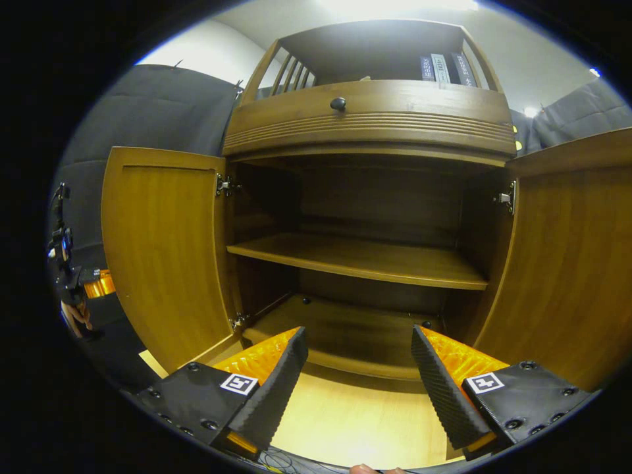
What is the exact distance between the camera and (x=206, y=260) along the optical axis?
0.416 m

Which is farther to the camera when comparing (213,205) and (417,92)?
(213,205)

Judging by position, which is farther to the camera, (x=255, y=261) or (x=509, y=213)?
(x=255, y=261)

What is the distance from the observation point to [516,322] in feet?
0.476

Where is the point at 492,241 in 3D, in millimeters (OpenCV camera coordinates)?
(291, 8, 262)

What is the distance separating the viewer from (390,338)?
0.507 metres

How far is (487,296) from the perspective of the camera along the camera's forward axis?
0.241 metres

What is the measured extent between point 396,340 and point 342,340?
155 millimetres

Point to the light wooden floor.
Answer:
(358, 415)

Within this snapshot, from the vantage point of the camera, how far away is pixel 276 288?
694 mm

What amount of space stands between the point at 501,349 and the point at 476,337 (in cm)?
8.8

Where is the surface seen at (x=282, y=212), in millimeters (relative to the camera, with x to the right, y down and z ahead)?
(-112, -90, 675)

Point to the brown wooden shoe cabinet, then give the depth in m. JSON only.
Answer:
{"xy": [358, 257], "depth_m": 0.426}

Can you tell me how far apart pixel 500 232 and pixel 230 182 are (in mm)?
536

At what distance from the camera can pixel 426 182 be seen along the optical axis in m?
0.560

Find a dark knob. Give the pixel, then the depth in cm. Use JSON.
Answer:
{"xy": [338, 103], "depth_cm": 26.9}

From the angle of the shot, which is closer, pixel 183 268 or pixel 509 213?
pixel 509 213

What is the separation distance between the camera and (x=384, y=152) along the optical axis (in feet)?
0.916

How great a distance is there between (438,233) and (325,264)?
41.6cm

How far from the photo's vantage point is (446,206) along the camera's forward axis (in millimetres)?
546
